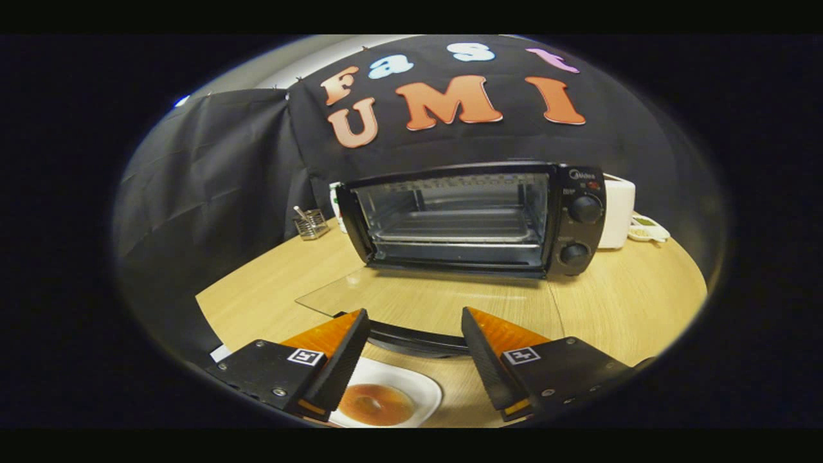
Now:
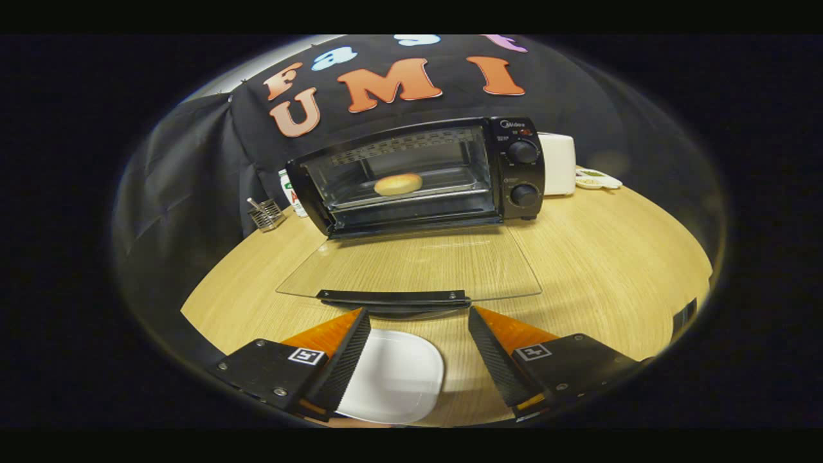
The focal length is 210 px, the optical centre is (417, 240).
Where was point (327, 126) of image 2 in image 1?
[384, 141]
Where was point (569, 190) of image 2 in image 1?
[620, 244]
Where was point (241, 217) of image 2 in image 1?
[286, 218]
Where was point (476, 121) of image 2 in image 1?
[543, 167]
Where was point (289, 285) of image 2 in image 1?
[318, 303]
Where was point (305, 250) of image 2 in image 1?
[342, 269]
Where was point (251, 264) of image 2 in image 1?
[285, 271]
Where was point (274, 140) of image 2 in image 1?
[330, 148]
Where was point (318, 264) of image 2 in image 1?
[351, 289]
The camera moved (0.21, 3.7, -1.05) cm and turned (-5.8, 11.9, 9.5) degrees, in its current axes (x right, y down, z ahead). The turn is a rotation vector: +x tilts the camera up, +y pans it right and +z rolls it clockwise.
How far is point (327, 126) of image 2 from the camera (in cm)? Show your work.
Same point in image 1: (384, 141)
Lens distortion: too large to triangulate
Depth ~ 73.0 cm
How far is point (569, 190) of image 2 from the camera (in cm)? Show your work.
Same point in image 1: (620, 244)
Lens distortion: too large to triangulate
Depth ~ 32.3 cm
